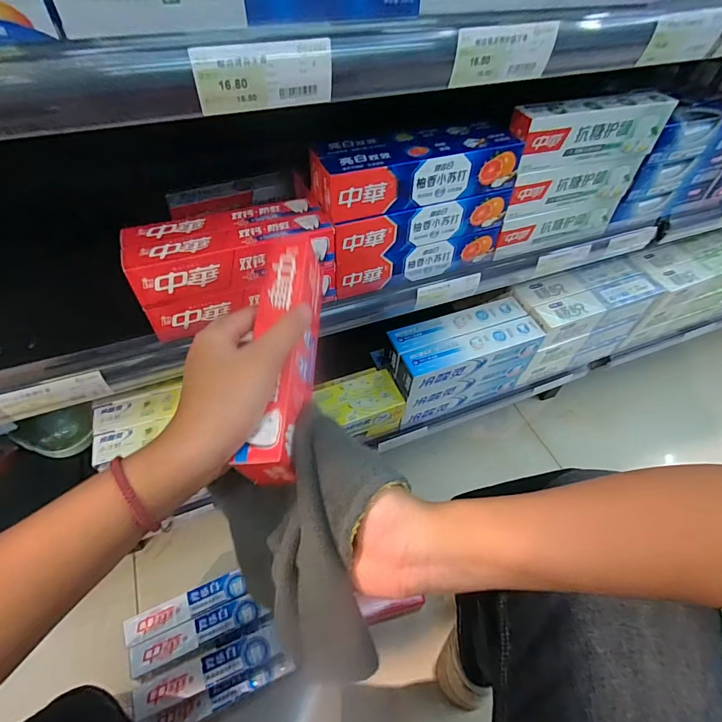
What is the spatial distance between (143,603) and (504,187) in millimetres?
804

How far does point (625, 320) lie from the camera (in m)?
0.715

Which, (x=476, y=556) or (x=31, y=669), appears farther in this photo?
(x=31, y=669)

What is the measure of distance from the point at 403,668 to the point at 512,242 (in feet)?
2.121

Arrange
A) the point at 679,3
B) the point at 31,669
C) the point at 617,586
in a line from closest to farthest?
the point at 617,586 < the point at 679,3 < the point at 31,669

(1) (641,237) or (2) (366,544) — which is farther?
(1) (641,237)

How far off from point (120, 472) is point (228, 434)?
0.056m

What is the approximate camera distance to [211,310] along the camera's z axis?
41.3cm

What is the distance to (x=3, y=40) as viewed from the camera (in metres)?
0.224

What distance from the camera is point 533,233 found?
20.58 inches

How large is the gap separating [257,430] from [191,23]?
0.816 feet

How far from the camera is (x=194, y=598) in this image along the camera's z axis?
1.788 feet

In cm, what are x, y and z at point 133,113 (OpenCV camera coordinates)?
(-14.6, -15.9, 26.4)

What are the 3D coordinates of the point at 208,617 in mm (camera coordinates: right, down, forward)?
(-197, 332, 529)

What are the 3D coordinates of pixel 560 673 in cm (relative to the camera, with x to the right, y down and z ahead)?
(13.6, 21.4, 28.0)

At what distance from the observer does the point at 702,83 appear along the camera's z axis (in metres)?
0.585

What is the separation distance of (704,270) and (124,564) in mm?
1118

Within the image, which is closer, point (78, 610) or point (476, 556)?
point (476, 556)

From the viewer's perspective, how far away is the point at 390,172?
1.251 ft

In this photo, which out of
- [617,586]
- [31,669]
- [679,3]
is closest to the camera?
[617,586]

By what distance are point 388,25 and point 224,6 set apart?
11.1 centimetres

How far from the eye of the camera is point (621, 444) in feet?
2.951

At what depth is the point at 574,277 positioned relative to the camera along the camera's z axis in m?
0.681
